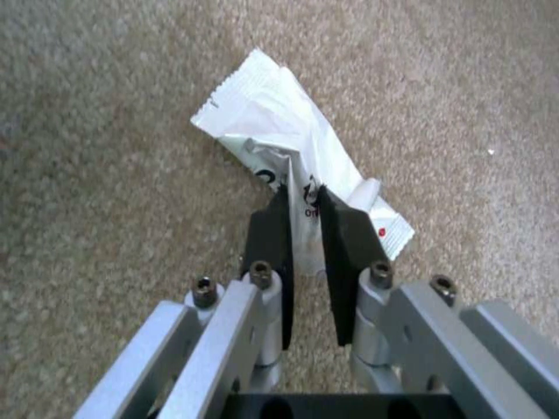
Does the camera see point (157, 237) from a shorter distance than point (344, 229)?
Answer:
no
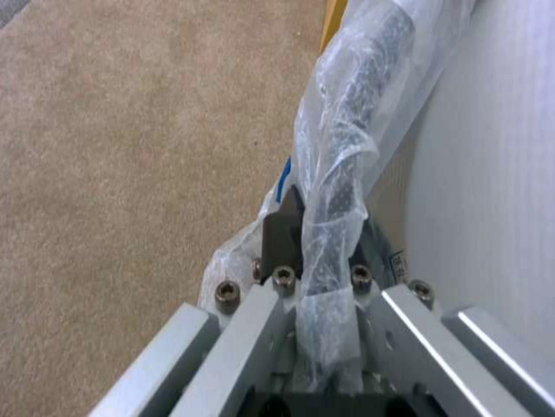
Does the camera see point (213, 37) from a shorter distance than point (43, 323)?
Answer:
no
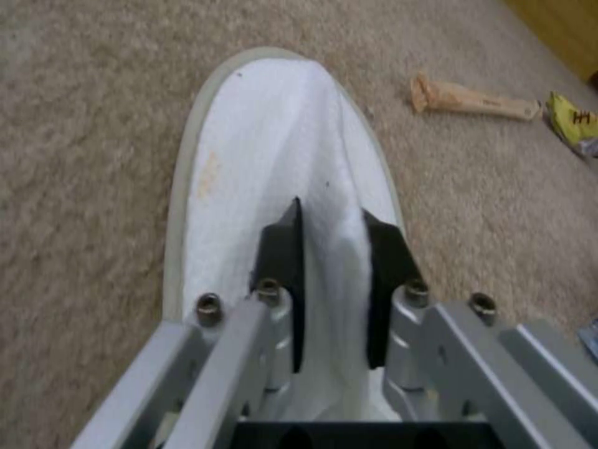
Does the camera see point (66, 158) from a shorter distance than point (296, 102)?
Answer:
yes
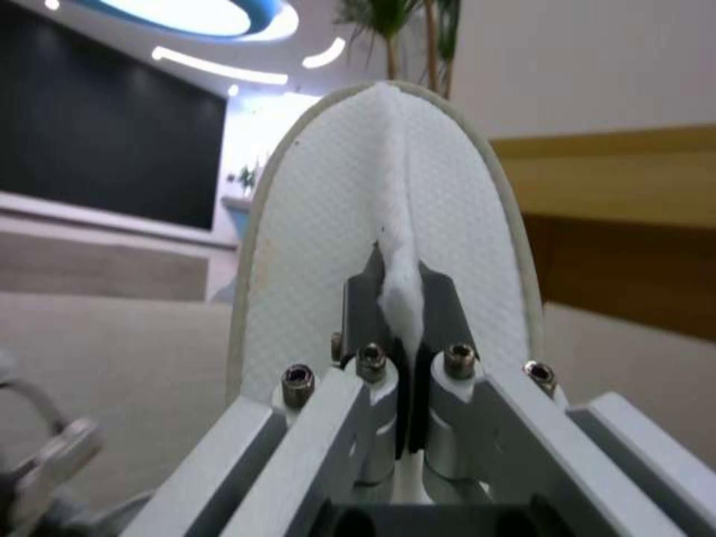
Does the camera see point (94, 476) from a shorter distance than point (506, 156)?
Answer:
no
